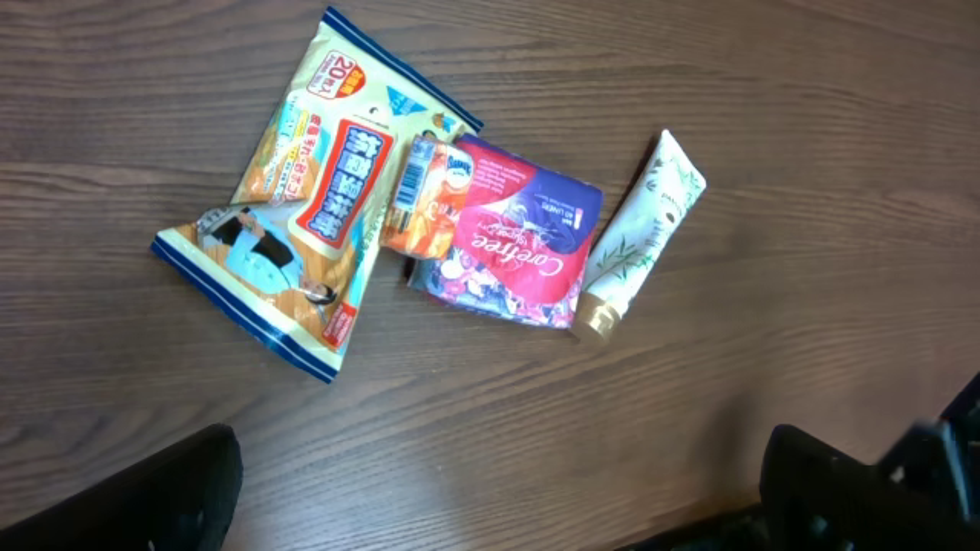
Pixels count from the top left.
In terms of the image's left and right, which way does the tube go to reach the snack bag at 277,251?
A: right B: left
B
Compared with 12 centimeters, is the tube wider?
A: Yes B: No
B
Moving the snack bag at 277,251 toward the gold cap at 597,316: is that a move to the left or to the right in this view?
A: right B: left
A
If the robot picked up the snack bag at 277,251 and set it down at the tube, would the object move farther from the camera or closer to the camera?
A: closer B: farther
B
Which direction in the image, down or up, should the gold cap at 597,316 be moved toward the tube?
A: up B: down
A
